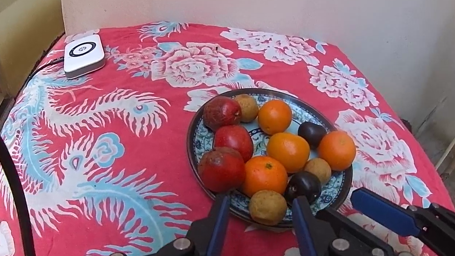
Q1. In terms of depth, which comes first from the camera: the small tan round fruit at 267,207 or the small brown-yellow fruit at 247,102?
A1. the small tan round fruit

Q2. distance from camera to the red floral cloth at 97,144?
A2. ~15.7 centimetres

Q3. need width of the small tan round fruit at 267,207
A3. ~2.3 centimetres

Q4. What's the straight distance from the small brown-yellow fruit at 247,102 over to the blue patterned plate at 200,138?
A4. ~5.2 centimetres

